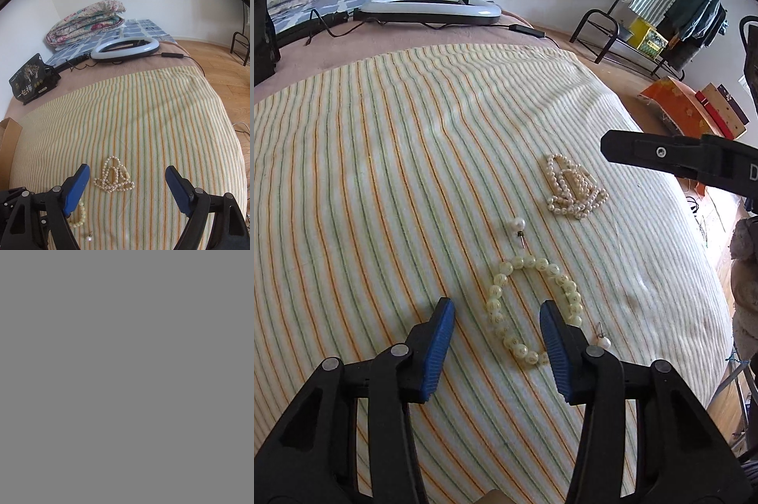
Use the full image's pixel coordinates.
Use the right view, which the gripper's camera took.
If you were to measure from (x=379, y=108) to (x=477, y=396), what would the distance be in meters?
0.201

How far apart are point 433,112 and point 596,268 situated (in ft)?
0.534

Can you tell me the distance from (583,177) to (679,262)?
13.3cm

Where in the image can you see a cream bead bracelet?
[534, 306]

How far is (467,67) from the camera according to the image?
0.183m

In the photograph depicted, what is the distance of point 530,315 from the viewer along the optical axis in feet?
0.428

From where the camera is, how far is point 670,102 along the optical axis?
0.967 meters

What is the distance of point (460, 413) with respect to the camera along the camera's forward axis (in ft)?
0.327

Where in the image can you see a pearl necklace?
(573,188)

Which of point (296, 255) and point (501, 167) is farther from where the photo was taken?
point (501, 167)

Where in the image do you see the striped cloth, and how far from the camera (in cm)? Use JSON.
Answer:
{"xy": [358, 194], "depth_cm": 11.5}

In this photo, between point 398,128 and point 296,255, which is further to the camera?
point 398,128

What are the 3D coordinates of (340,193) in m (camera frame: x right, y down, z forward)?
(-0.095, -0.033, 0.111)

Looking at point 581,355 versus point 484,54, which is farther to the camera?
point 484,54

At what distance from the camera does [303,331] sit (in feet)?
0.276

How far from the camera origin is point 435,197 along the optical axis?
5.18 inches

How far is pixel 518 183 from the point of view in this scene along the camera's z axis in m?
0.154

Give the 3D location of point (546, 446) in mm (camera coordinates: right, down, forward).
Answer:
(26, 115, 105)

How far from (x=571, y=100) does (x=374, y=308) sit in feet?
0.859

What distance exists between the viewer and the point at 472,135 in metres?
0.155
